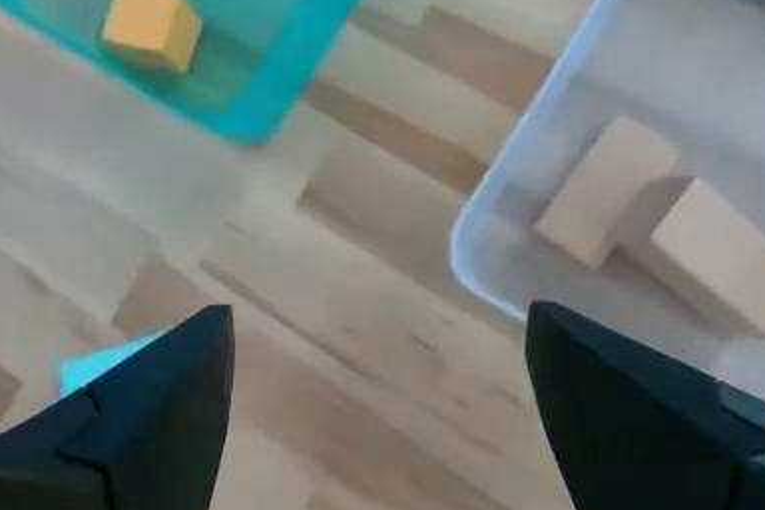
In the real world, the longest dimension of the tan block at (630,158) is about 2.4 in.
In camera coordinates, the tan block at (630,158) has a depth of 10.5 in.
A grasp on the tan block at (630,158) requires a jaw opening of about 1.0 in.
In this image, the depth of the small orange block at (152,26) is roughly 11.3 in.
